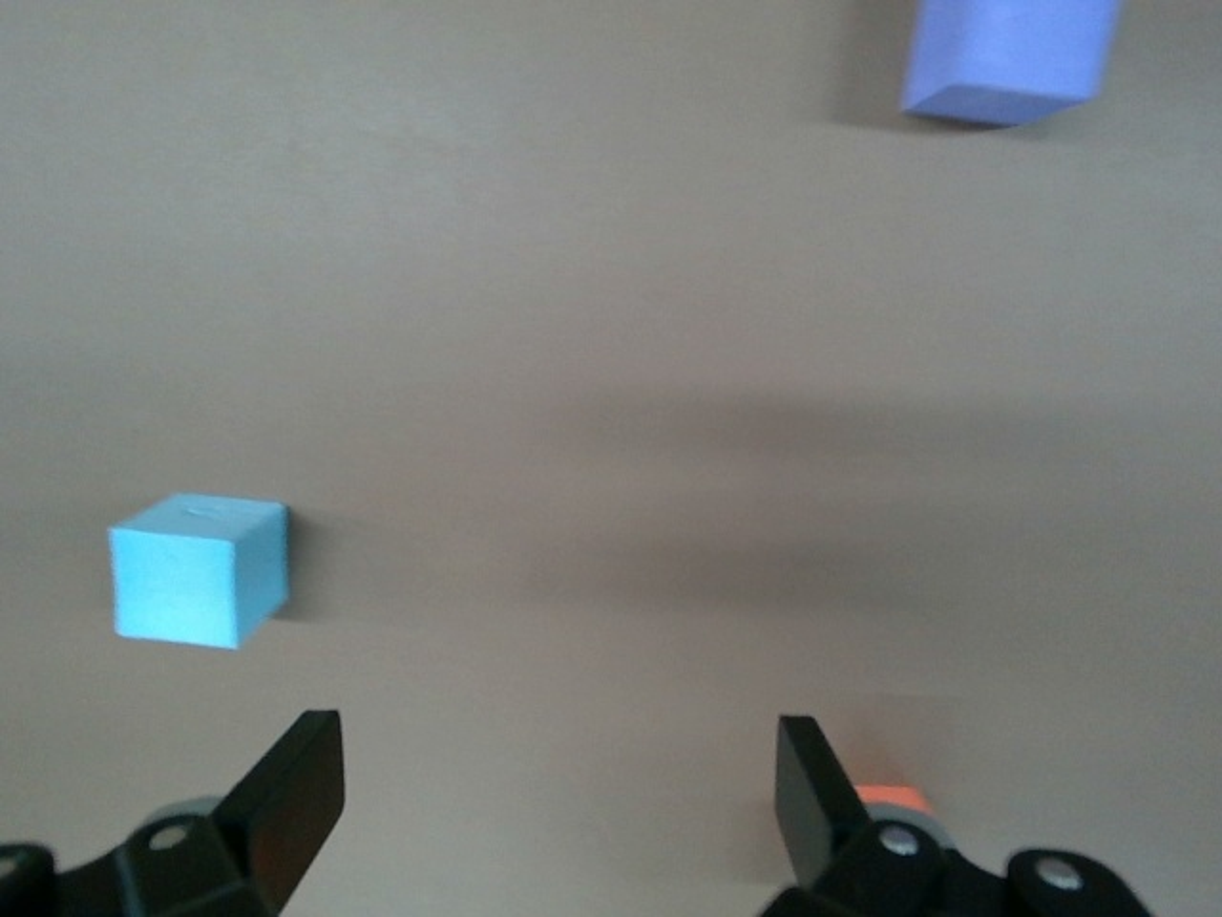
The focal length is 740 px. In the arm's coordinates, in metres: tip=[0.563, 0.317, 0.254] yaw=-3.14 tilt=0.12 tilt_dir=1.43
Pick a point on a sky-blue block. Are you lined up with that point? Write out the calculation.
Sky-blue block: pixel (197, 562)
Where the gripper would land: (599, 460)
Gap right in the picture ≈ -0.200 m
Gap up in the picture ≈ -0.038 m
Picture right, in the arm's axes = (cos(yaw), sin(yaw)) = (cos(-3.14), sin(-3.14)) = (-1.000, -0.002)
Picture up, in the arm's axes = (-sin(yaw), cos(yaw)) = (0.002, -1.000)
Move = gap right × picture right + gap up × picture up = -0.200 × (-1.000, -0.002) + (-0.038) × (0.002, -1.000) = (0.200, 0.038) m
Goal = tip + move = (0.563, 0.317) + (0.200, 0.038) = (0.763, 0.355) m
Length of the move = √(0.200² + 0.038²) = 0.204 m
Lined up (within 0.02 m)? 0.204 ≥ 0.02, so no
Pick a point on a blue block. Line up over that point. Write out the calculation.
Blue block: pixel (995, 62)
Where the gripper would land: (599, 460)
Gap right in the picture ≈ 0.171 m
Gap up in the picture ≈ 0.186 m
Picture right, in the arm's axes = (cos(yaw), sin(yaw)) = (cos(-3.14), sin(-3.14)) = (-1.000, -0.002)
Picture up, in the arm's axes = (-sin(yaw), cos(yaw)) = (0.002, -1.000)
Move = gap right × picture right + gap up × picture up = 0.171 × (-1.000, -0.002) + 0.186 × (0.002, -1.000) = (-0.171, -0.186) m
Goal = tip + move = (0.563, 0.317) + (-0.171, -0.186) = (0.392, 0.131) m
Length of the move = √((-0.171)² + (-0.186)²) = 0.253 m
Already lined up (within 0.02 m)? 0.253 ≥ 0.02, so no
